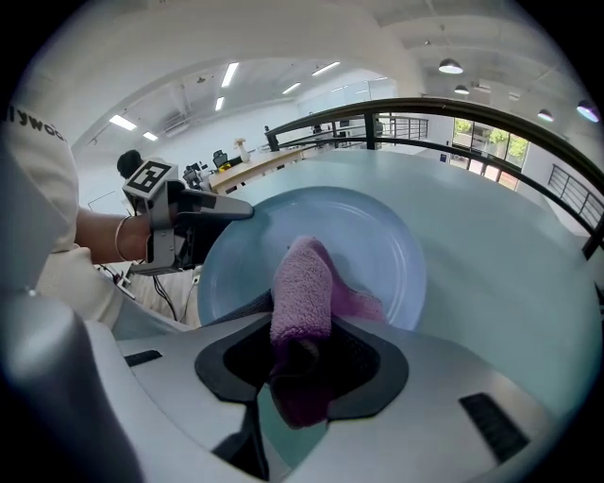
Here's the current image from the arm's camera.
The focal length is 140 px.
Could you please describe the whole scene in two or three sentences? A gripper in the foreground holds a purple cloth over a round blue plate on a pale blue-green table. On the left, a person's arm is beside another gripper device with a black-and-white marker on it, positioned at the edge of the plate. Behind them is a bright white room with ceiling lights, dark railings and large windows showing greenery outside.
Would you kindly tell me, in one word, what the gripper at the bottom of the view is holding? Cloth
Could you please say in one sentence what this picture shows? The picture shows a gripper holding a purple cloth against a blue plate on a table, with a second gripper device at the plate's left edge.
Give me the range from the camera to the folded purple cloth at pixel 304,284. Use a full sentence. From where the picture was taken, the folded purple cloth at pixel 304,284 is about 8.9 cm away.
